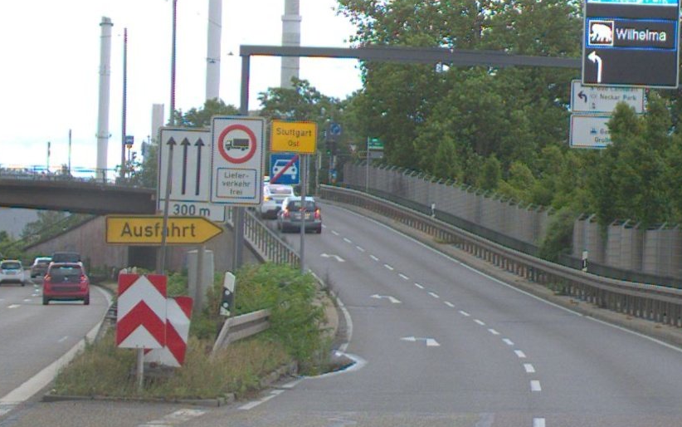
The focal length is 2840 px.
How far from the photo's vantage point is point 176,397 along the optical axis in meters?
28.7

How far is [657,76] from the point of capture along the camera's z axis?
7035cm

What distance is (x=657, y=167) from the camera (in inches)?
2914

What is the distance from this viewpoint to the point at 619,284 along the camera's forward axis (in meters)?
76.7

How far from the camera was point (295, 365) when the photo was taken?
120ft

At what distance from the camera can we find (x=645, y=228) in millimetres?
79160

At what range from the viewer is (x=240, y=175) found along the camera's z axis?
4835cm

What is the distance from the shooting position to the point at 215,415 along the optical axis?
27.2 metres

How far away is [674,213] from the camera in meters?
73.8
